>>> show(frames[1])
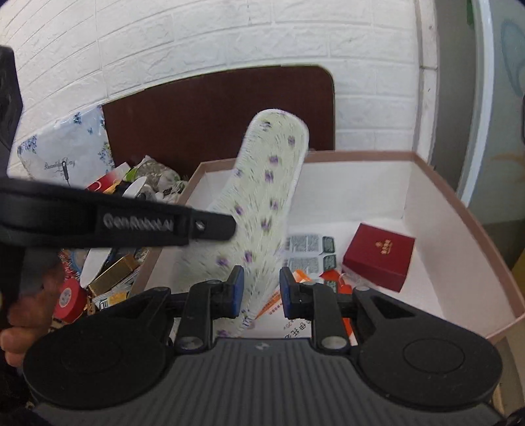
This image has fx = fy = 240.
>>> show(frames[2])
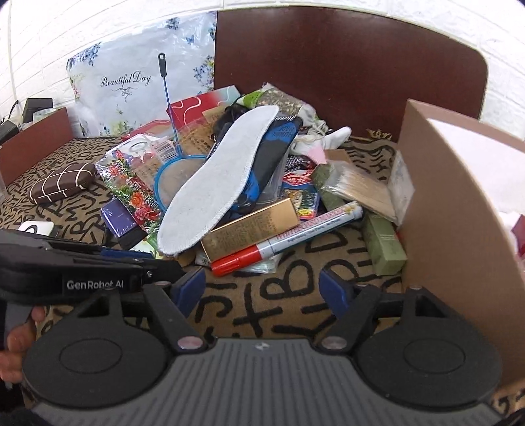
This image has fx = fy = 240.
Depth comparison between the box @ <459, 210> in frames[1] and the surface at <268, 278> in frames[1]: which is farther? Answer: box @ <459, 210> in frames[1]
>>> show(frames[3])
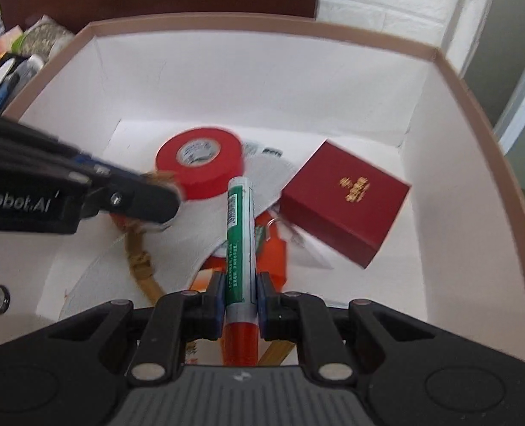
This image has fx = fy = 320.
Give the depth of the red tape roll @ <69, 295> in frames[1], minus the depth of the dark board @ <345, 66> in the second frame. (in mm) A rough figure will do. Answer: -57
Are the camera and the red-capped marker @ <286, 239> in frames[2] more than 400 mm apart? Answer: No
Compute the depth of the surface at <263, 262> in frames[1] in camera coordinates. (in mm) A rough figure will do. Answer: 140
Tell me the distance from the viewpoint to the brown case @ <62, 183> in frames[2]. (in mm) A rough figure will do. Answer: 283
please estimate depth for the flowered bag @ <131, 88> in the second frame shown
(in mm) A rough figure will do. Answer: 446
